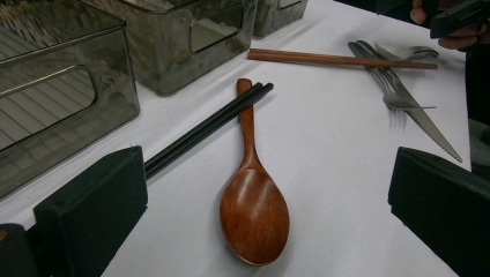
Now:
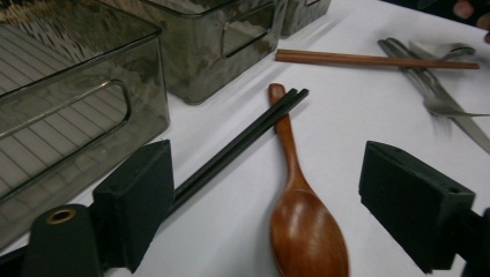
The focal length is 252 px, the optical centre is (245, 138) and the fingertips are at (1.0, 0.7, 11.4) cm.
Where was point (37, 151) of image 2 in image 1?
[2, 126]
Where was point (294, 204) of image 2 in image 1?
[245, 181]
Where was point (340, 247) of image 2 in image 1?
[284, 218]
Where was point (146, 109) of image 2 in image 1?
[115, 96]
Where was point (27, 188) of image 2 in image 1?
out of view
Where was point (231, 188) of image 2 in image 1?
[191, 168]
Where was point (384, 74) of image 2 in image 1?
[350, 72]
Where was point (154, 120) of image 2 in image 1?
[124, 108]
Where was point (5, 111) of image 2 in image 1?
out of view
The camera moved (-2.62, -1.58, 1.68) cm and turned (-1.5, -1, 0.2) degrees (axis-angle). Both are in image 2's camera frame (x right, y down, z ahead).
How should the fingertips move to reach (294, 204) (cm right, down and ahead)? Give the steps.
Match in image 1: (245, 181)
Lens distortion: small
Corrected for the turn = (245, 181) rotated by (1.5, 1, -0.2) degrees = (250, 174)
Shift in x = 250 - 294 = -44 px
Pixels from centre = 250 - 245 = 5 px
Depth = (focal length × move right - pixels from centre × move ahead) / shift = (252 × (-2.62) - 5 × 1.68) / (-44) = (-660.24 - 8.4) / (-44) = -668.64 / (-44) = 15.2 cm
Right of the camera = (x - centre x) × depth / focal length = (294 - 245) × 15.2 / 252 = 3.0 cm
Down from the camera = (y - centre y) × depth / focal length = (204 - 138) × 15.2 / 252 = 4.0 cm
From the fingertips = (right, down, depth) - fingertips = (3.0, 4.0, 15.2) - (1.0, 0.7, 11.4) = (2.0, 3.3, 3.8) cm
Between the fingers? no
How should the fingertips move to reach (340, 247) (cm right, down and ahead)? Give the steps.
Match in image 1: (284, 218)
Lens distortion: small
Corrected for the turn = (284, 218) rotated by (1.5, 1, -0.2) degrees = (288, 211)
Shift in x = 288 - 340 = -52 px
Pixels from centre = 288 - 245 = 43 px
Depth = (focal length × move right - pixels from centre × move ahead) / shift = (252 × (-2.62) - 43 × 1.68) / (-52) = (-660.24 - 72.24) / (-52) = -732.48 / (-52) = 14.1 cm
Right of the camera = (x - centre x) × depth / focal length = (340 - 245) × 14.1 / 252 = 5.3 cm
Down from the camera = (y - centre y) × depth / focal length = (247 - 138) × 14.1 / 252 = 6.1 cm
From the fingertips = (right, down, depth) - fingertips = (5.3, 6.1, 14.1) - (1.0, 0.7, 11.4) = (4.3, 5.4, 2.7) cm
Between the fingers? no
